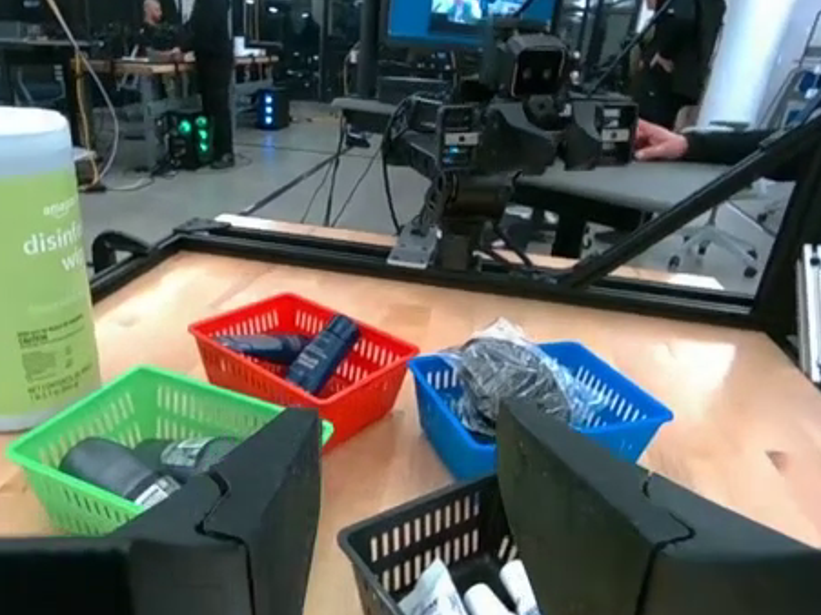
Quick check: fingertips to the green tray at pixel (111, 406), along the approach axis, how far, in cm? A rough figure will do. 26 centimetres
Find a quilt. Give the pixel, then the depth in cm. No quilt in this image
